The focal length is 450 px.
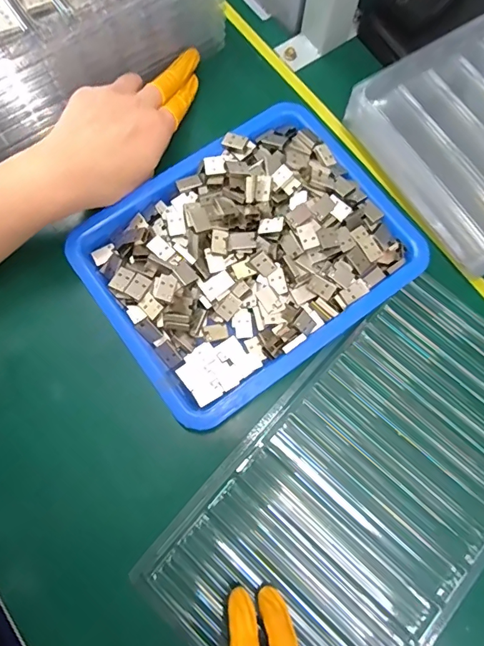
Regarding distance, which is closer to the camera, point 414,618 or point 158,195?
point 414,618

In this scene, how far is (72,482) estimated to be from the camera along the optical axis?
12.24 inches

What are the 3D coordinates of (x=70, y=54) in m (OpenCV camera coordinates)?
(-0.123, -0.194, 0.321)

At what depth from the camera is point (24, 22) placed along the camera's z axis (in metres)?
0.306

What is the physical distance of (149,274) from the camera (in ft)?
1.031

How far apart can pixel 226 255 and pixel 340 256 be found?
0.081 meters

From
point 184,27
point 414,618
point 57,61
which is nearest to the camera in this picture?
point 414,618

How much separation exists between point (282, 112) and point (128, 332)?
0.210 m

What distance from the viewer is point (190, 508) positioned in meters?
0.297

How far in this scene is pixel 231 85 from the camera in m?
0.405

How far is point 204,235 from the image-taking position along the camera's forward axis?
12.45 inches

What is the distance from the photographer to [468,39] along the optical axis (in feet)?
1.174

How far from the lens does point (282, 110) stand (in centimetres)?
35.4

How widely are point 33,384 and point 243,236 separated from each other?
18.5 cm

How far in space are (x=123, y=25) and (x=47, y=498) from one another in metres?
0.344

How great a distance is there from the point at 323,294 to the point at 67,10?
0.267 meters

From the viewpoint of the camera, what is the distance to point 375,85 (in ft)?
1.142

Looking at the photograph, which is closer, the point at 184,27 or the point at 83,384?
the point at 83,384

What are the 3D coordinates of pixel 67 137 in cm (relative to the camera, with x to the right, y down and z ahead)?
(-11.5, -12.3, 29.4)

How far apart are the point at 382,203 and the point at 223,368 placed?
172 millimetres

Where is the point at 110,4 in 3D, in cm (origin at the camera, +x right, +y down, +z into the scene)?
(-9.3, -22.7, 31.7)

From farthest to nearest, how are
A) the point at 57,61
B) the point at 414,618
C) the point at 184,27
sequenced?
1. the point at 184,27
2. the point at 57,61
3. the point at 414,618
